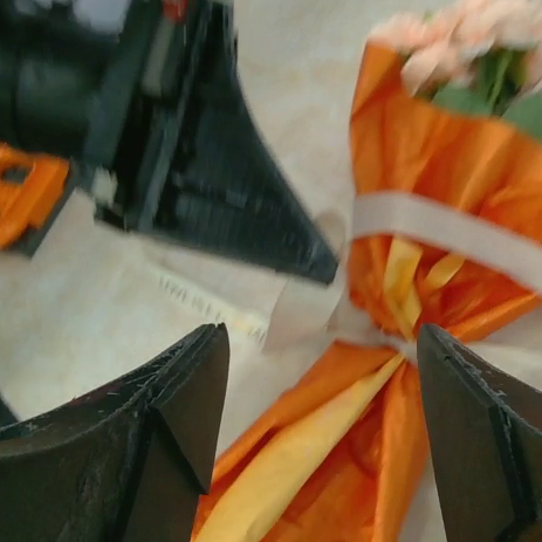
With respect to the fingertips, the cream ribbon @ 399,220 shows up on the right side of the frame.
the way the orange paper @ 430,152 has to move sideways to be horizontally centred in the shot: left.
